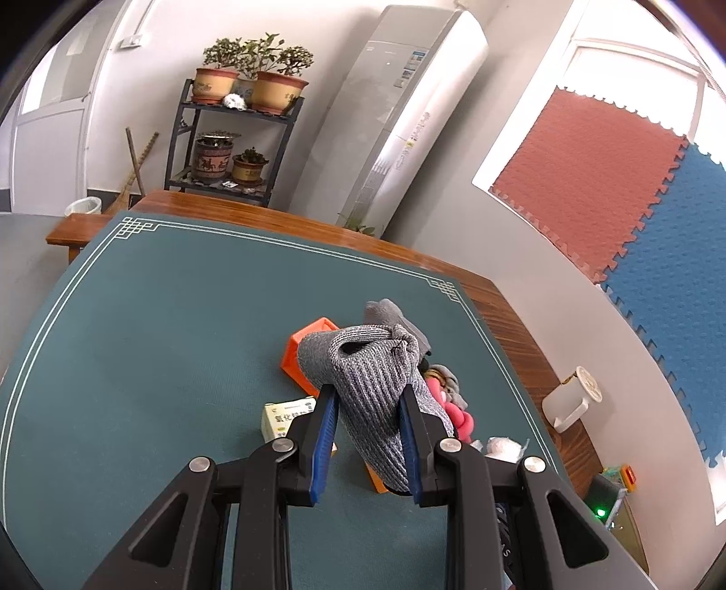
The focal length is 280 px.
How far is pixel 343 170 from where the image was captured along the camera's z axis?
1.127 metres

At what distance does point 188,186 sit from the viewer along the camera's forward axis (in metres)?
1.062

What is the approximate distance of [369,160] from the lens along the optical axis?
103.5 cm

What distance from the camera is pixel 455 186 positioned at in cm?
107.7

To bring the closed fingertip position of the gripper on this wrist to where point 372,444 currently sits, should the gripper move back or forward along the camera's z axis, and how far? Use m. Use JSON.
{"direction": "back", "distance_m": 0.019}

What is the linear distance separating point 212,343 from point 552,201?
912 millimetres

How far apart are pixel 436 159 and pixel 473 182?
381 millimetres

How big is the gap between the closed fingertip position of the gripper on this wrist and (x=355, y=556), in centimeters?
16.8

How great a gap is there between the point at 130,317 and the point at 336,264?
1.138ft

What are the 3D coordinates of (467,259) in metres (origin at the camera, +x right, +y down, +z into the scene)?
(0.367, -0.217, 0.958)

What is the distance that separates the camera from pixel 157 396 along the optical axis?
0.652 feet

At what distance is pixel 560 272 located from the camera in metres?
0.607

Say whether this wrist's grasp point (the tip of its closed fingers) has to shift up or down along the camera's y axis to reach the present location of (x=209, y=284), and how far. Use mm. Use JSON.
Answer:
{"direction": "up", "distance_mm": 80}

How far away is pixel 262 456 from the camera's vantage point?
0.229 ft

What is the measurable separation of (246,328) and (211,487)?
0.270 meters

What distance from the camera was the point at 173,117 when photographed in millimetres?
989

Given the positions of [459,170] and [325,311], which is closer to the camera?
[325,311]

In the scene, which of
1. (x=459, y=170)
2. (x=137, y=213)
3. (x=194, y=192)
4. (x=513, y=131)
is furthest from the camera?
(x=194, y=192)

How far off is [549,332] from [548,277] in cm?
15.5

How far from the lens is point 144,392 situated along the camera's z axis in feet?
0.635

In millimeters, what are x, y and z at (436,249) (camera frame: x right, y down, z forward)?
(297, -300, 1147)

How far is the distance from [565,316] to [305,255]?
0.625m

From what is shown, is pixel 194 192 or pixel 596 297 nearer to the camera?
pixel 596 297

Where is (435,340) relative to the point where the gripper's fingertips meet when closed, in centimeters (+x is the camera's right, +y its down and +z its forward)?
(11.1, 0.0, 31.1)

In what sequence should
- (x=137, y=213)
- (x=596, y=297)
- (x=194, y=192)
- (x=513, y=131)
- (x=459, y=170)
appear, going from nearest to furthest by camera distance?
1. (x=137, y=213)
2. (x=596, y=297)
3. (x=513, y=131)
4. (x=459, y=170)
5. (x=194, y=192)

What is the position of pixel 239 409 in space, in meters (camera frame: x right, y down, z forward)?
(-0.119, 0.084, 0.232)

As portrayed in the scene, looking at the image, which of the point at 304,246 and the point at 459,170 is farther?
the point at 459,170
